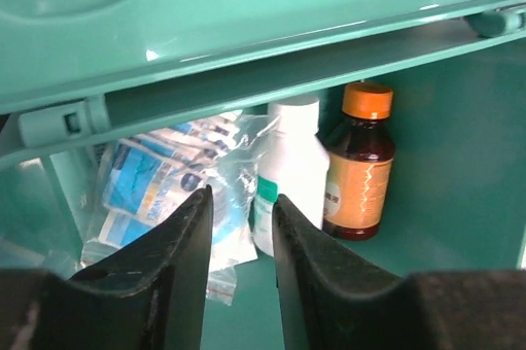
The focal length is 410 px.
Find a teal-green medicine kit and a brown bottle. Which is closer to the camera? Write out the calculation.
Teal-green medicine kit: at (96, 21), depth: about 10.7 cm
Brown bottle: at (359, 147), depth: about 24.5 cm
Depths: 10.7 < 24.5
Closer: teal-green medicine kit
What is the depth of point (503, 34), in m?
0.132
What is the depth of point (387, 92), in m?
0.239
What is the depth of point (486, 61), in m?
0.180
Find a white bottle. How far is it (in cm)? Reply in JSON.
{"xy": [292, 166], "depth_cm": 22.9}
